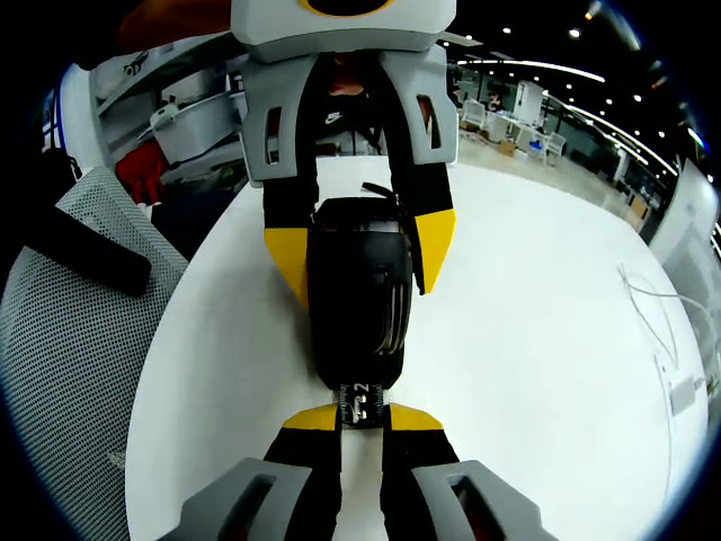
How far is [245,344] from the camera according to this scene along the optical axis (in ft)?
0.495

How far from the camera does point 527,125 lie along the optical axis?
104.38 inches

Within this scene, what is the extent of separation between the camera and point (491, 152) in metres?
2.664

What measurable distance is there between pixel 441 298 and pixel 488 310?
0.040 meters

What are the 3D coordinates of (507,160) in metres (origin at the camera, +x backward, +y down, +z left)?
(-2.533, -1.751, -1.991)

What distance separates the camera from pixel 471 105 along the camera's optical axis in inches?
110.43

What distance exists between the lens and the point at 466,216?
0.856ft

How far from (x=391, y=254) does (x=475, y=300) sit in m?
0.110

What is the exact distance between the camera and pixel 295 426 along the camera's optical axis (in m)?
0.078

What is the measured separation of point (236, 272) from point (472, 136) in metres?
4.199

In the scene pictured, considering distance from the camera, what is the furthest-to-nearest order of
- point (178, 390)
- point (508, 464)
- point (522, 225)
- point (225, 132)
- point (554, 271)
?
point (225, 132) → point (522, 225) → point (554, 271) → point (178, 390) → point (508, 464)

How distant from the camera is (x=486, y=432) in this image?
0.111m

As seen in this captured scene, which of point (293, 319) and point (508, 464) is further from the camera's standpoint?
point (293, 319)

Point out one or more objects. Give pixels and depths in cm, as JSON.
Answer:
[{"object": "case", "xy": [358, 281], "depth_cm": 9.7}]

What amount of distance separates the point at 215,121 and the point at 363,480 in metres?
1.395

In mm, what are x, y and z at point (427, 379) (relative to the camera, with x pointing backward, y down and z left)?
(-137, 57, -40)

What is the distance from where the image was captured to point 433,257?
118 millimetres
